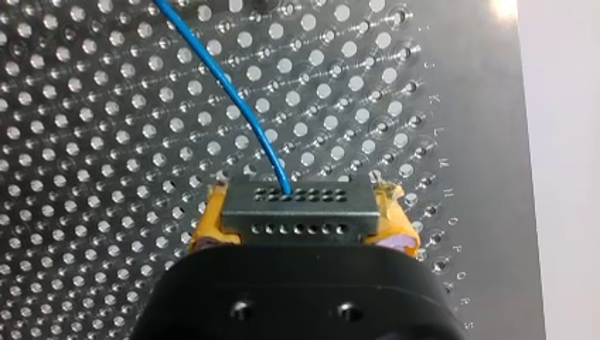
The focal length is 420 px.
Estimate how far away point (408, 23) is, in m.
0.243
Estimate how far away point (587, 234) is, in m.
0.272
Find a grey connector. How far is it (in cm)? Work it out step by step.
Pixel: (296, 201)
Edge pixels: (221, 210), (378, 210)
Size in the image = 378 - 221 = 157 px
Actual size ≈ 4.3 cm
Depth = focal length · actual size / size in the image = 420 · 4.3 / 157 = 11.5 cm
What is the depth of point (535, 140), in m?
0.258
